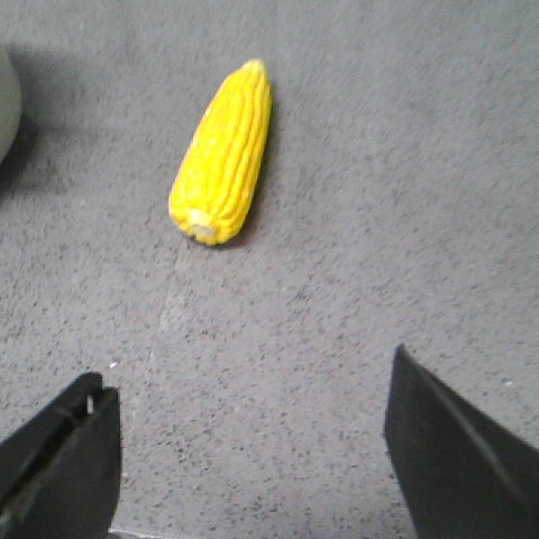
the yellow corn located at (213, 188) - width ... 47 mm
